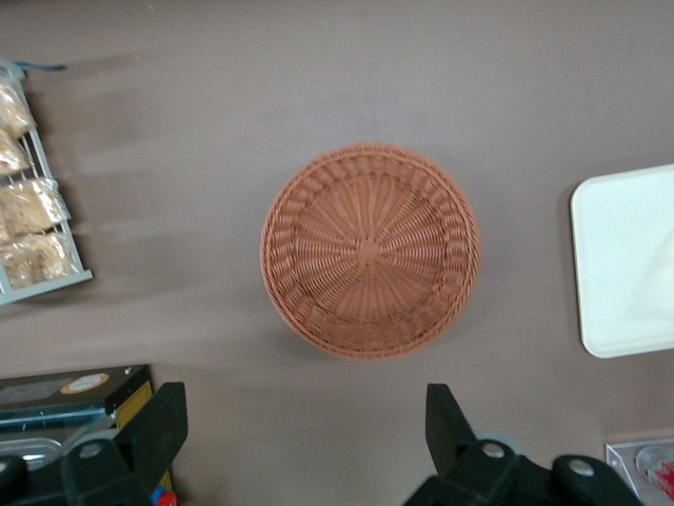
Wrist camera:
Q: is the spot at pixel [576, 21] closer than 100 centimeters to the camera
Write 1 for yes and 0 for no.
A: 1
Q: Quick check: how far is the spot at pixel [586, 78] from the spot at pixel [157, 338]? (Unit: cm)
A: Approx. 73.0 centimeters
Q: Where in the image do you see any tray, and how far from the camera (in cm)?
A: [628, 265], 58.9 centimeters
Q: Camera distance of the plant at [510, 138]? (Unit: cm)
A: I don't see a plant.
